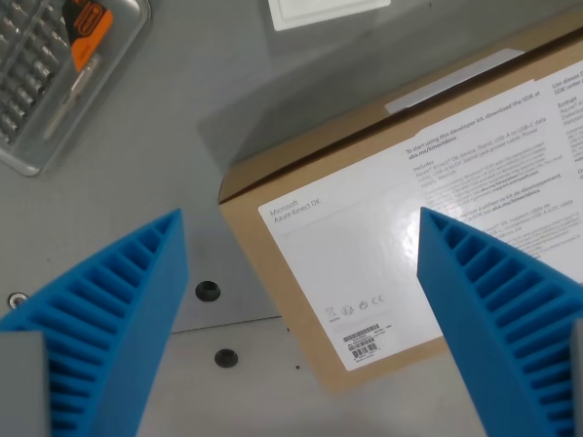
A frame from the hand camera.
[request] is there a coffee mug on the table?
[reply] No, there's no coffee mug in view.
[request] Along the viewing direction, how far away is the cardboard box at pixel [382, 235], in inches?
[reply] About 13.4 in.
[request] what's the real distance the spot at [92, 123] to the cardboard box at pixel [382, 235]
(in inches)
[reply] About 7.7 in.
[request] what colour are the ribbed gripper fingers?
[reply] The ribbed gripper fingers are blue.
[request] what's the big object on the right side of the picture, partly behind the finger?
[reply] It's a brown cardboard box with a white printed label.
